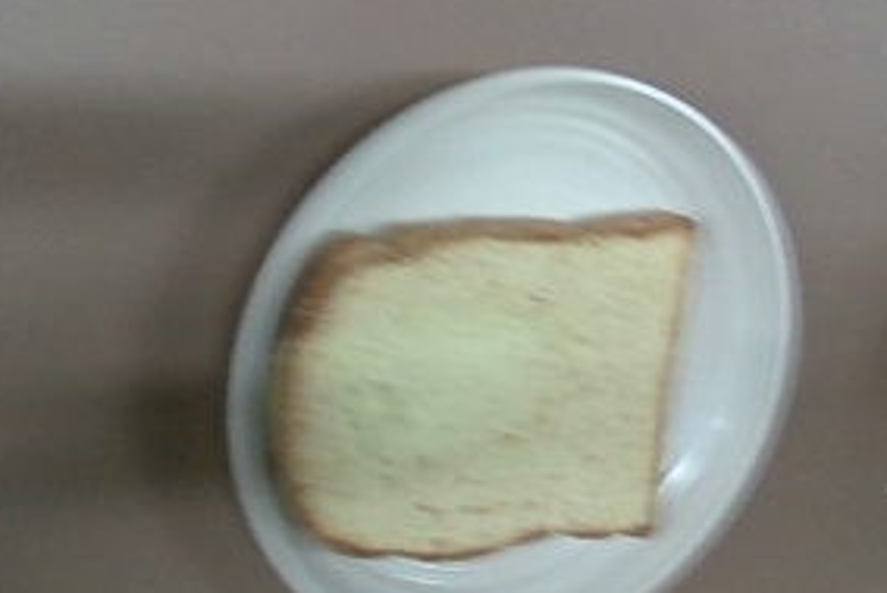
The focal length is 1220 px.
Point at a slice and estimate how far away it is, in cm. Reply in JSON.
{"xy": [471, 374], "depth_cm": 38.9}
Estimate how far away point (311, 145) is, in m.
0.366
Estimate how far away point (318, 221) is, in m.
0.358
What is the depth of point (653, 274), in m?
0.411
